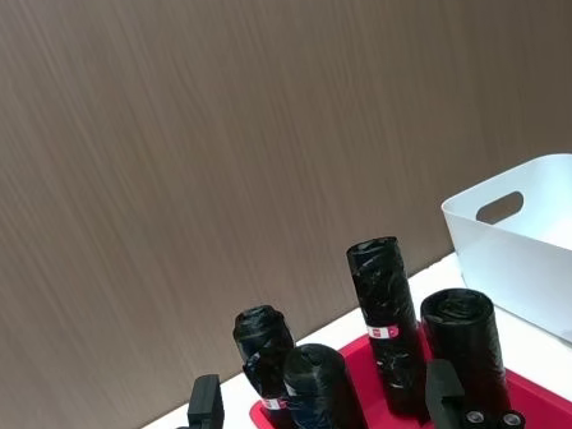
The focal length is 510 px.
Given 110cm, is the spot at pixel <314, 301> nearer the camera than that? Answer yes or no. yes
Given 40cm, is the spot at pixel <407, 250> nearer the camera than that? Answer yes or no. no
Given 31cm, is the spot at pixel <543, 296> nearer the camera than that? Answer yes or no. no
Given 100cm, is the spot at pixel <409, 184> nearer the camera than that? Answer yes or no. yes
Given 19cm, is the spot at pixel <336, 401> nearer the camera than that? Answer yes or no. no
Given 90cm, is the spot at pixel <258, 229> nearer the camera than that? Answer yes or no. yes
